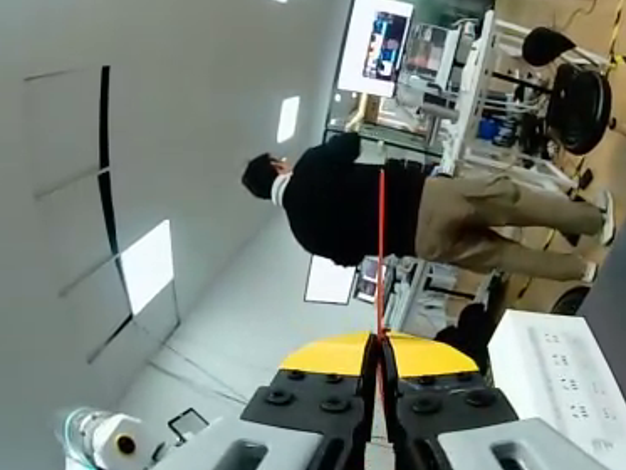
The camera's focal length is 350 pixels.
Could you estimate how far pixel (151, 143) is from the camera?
around 7.4 ft
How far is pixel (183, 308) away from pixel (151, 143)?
around 5.9 ft
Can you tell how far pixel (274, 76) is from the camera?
around 12.3 ft
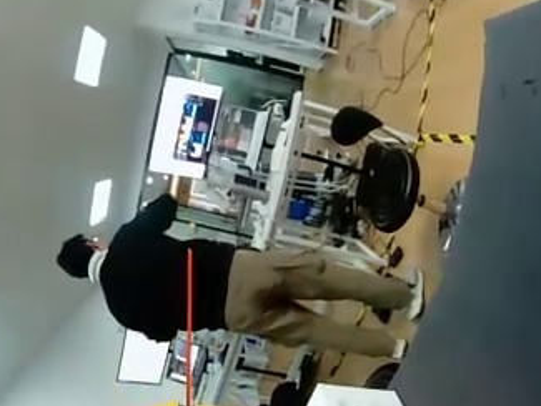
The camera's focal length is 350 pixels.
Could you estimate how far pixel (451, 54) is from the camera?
around 5.3 ft
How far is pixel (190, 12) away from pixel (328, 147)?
around 8.2 ft
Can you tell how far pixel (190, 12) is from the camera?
around 13.4 ft
